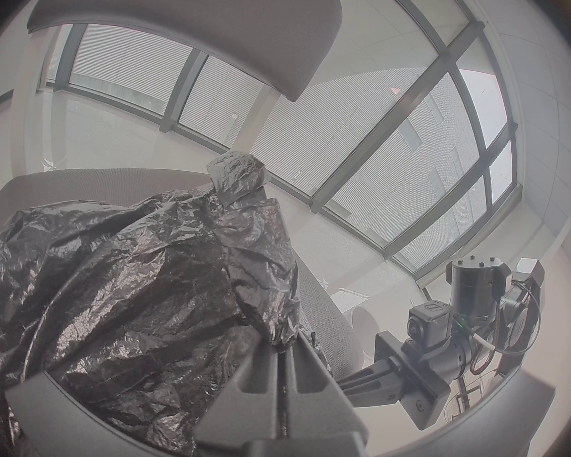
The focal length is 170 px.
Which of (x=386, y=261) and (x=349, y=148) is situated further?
(x=386, y=261)

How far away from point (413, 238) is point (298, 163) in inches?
71.55

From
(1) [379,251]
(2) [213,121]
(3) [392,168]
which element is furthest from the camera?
(1) [379,251]

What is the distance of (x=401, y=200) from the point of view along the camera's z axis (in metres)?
1.69

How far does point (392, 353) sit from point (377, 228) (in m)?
2.08

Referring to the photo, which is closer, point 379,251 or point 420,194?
point 420,194

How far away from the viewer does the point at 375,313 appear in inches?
44.79

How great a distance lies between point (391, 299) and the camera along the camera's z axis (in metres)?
1.47

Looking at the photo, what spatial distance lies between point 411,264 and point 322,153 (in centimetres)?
252.7

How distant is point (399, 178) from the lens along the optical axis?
59.18 inches

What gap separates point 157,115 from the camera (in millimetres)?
983

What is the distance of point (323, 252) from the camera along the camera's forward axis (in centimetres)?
122.0

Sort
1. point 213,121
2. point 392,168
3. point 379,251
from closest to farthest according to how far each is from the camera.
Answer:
point 213,121 < point 392,168 < point 379,251

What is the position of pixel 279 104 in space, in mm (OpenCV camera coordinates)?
(-37, -914, 1106)

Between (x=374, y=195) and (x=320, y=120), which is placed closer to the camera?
(x=320, y=120)

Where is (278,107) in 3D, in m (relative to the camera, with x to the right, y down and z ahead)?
(-0.047, -0.897, 1.116)

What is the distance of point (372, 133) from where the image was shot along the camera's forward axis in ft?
4.02

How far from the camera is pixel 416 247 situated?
7.333 feet

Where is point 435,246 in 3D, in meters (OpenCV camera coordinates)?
(2.521, 0.277, 2.309)

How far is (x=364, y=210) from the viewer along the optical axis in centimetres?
174.5

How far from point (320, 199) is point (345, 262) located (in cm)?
59.4

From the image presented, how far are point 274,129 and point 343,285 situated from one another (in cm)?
126.5

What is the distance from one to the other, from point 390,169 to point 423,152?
1.361ft
